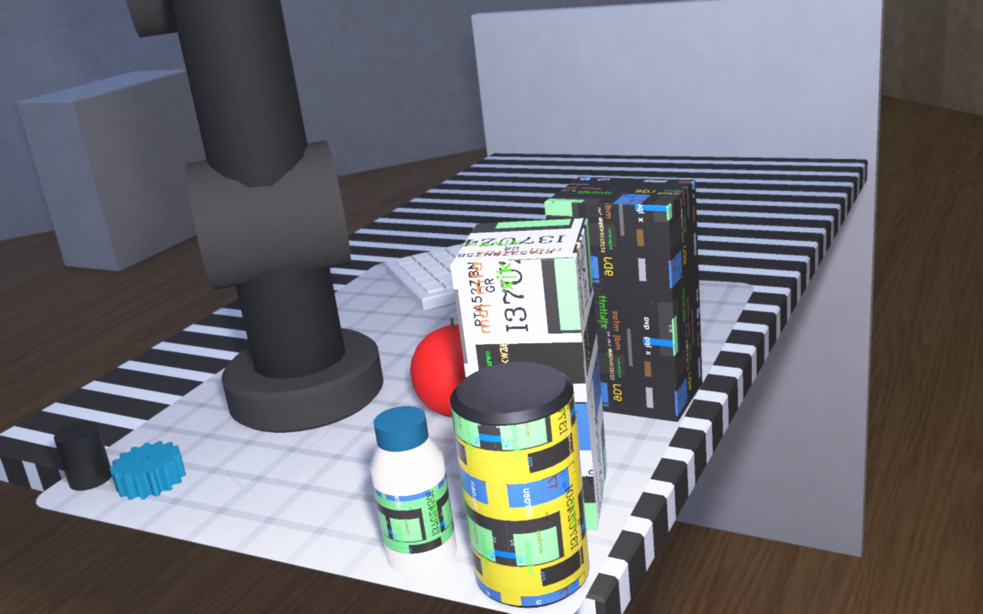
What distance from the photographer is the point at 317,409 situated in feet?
2.464

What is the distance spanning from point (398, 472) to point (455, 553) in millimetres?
73

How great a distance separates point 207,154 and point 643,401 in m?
0.363

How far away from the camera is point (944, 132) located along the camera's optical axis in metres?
3.630

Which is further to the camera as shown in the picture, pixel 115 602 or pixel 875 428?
pixel 875 428

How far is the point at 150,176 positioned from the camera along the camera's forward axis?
3268mm

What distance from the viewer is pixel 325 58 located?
387.9 cm

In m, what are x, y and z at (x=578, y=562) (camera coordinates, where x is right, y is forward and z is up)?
(0.048, 0.540, -0.140)

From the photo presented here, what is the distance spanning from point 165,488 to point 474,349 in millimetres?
278

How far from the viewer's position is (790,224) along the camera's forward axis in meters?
1.068

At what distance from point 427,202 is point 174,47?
2751 millimetres

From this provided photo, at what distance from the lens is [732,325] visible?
0.847 metres

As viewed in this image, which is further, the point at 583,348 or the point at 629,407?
the point at 629,407

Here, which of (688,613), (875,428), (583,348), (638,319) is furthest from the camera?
(875,428)

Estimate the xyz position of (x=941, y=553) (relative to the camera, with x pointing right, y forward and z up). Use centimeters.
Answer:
(67.3, 147.9, -37.0)

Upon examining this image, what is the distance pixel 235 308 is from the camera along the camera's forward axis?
3.354 ft

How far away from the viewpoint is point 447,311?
37.29 inches
